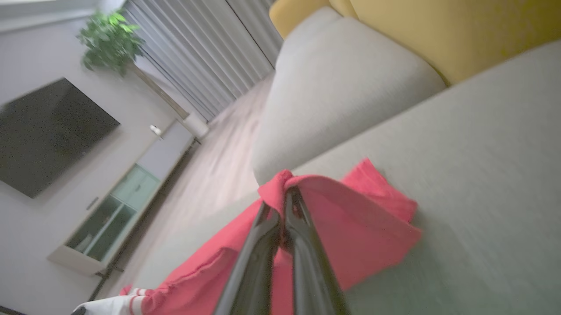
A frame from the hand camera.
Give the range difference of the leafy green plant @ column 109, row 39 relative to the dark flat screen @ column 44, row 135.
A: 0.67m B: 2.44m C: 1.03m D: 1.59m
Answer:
A: 0.67m
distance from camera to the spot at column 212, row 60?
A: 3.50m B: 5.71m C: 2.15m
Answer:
A: 3.50m
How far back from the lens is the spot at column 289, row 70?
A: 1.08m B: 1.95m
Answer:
A: 1.08m
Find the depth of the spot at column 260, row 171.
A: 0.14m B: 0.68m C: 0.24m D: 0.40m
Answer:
B: 0.68m
